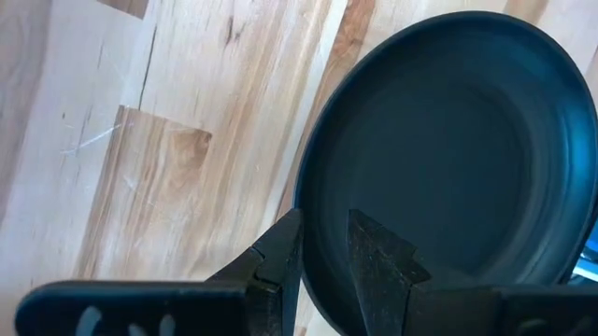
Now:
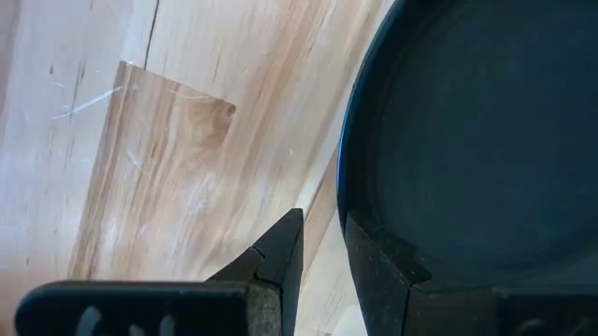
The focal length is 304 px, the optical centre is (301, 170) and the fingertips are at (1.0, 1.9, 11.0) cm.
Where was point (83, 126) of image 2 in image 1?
[88, 158]
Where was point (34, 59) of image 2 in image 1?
[49, 108]
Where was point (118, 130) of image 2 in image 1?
[117, 159]
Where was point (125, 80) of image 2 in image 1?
[123, 119]
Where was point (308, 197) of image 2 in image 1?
[275, 204]
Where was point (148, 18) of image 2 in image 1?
[141, 72]
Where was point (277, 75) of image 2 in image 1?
[242, 108]
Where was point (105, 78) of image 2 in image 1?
[107, 119]
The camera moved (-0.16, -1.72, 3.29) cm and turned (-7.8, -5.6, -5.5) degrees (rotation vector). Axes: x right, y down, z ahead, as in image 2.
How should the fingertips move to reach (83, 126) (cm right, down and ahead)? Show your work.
In image 1: (88, 158)
Lens distortion: small
Corrected for the turn = (88, 158) rotated by (7.8, 5.6, 5.5) degrees = (130, 100)
Shift in x = 130 - 83 = 47 px
Pixels from centre = 130 - 301 = -171 px
Depth = (focal length * move right - pixels from centre * move ahead) / shift = (304 * (-0.16) - (-171) * 3.29) / 47 = (-48.64 - (-562.59)) / 47 = 513.95 / 47 = 10.9 cm
Right of the camera = (x - centre x) * depth / focal length = (83 - 301) * 10.9 / 304 = -7.8 cm
Down from the camera = (y - centre y) * depth / focal length = (126 - 170) * 10.9 / 304 = -1.6 cm
Offset = (right, down, depth) - fingertips = (-7.8, -1.6, 10.9) - (1.0, 1.9, 11.0) = (-8.8, -3.5, -0.1) cm
Would the fingertips close on that exact spot? no
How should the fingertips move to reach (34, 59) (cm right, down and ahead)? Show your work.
In image 1: (49, 108)
Lens distortion: small
Corrected for the turn = (49, 108) rotated by (7.8, 5.6, 5.5) degrees = (95, 47)
Shift in x = 95 - 34 = 61 px
Pixels from centre = 95 - 301 = -206 px
Depth = (focal length * move right - pixels from centre * move ahead) / shift = (304 * (-0.16) - (-206) * 3.29) / 61 = (-48.64 - (-677.74)) / 61 = 629.1 / 61 = 10.3 cm
Right of the camera ~ -9.2 cm
Down from the camera ~ -3.8 cm
Offset = (right, down, depth) - fingertips = (-9.2, -3.8, 10.3) - (1.0, 1.9, 11.0) = (-10.2, -5.7, -0.7) cm
Would the fingertips close on that exact spot? no
